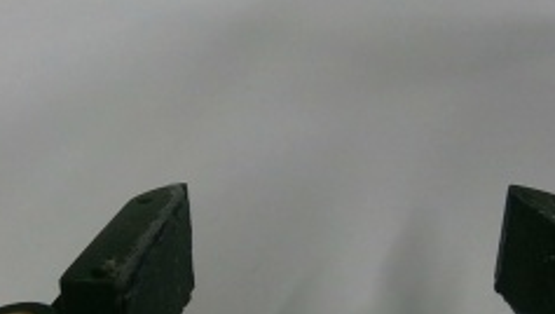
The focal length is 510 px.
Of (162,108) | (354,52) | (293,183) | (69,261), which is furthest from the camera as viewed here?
(354,52)

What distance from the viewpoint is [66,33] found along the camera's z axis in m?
0.221

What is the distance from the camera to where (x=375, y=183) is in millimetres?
172

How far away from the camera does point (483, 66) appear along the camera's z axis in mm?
216

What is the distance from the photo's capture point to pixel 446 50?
223mm

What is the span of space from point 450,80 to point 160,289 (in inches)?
6.56

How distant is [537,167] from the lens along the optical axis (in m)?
0.178

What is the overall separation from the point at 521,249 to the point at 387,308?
5.7 cm

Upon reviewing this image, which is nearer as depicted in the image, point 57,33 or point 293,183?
point 293,183

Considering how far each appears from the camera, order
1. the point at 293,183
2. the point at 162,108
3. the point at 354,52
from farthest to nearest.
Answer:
the point at 354,52
the point at 162,108
the point at 293,183

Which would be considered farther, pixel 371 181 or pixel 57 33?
pixel 57 33

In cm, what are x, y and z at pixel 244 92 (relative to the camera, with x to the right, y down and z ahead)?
(-1.2, -2.5, 20.0)

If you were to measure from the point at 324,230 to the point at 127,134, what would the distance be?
0.257 feet

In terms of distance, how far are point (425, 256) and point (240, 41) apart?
0.122 m

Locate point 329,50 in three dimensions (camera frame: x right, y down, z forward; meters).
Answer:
(0.022, -0.045, 0.220)

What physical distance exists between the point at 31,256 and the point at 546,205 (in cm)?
13.7

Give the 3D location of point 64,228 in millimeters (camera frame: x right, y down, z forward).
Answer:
(-65, 22, 157)

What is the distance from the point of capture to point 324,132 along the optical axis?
18.7 centimetres

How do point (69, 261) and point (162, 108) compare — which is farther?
point (162, 108)

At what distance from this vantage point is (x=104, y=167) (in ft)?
0.569

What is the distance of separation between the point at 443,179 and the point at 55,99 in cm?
14.5

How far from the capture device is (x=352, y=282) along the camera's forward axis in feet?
0.481

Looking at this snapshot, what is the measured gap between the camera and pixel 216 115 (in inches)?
7.53
